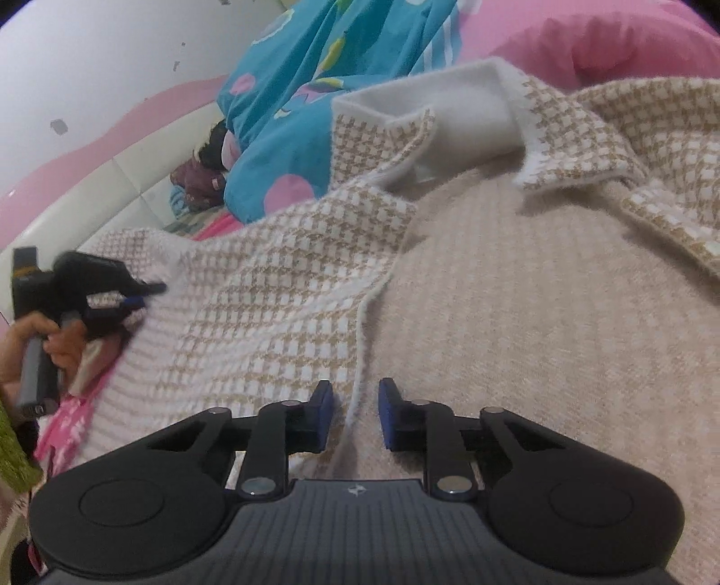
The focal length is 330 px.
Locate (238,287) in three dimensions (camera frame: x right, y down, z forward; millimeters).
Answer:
(-91, -17, 239)

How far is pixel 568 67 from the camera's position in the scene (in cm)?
18.8

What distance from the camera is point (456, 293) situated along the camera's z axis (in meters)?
0.174

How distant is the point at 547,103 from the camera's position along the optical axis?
171mm

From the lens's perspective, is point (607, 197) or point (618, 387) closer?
point (618, 387)

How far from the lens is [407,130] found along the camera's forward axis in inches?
10.27

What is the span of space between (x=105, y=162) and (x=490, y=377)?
1.301 meters

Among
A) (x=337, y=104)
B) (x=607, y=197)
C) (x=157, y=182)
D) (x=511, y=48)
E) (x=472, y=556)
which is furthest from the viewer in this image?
(x=157, y=182)

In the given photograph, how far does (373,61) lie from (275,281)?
381mm

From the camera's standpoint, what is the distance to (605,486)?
49mm

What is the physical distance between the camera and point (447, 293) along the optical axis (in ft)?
0.582

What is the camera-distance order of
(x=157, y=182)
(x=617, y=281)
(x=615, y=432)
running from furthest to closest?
(x=157, y=182) > (x=617, y=281) > (x=615, y=432)

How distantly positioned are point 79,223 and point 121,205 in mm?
164

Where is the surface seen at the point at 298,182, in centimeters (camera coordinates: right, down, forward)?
(-6.9, -14.0, 35.0)

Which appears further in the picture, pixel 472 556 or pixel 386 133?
pixel 386 133

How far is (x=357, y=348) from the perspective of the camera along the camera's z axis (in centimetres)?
16.3

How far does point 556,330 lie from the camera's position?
0.125 metres

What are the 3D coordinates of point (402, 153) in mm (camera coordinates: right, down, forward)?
(33, -127, 252)

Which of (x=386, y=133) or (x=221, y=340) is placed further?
(x=386, y=133)

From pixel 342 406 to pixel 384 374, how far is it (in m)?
0.024

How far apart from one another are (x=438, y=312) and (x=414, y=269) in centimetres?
4.9

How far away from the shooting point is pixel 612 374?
0.096m
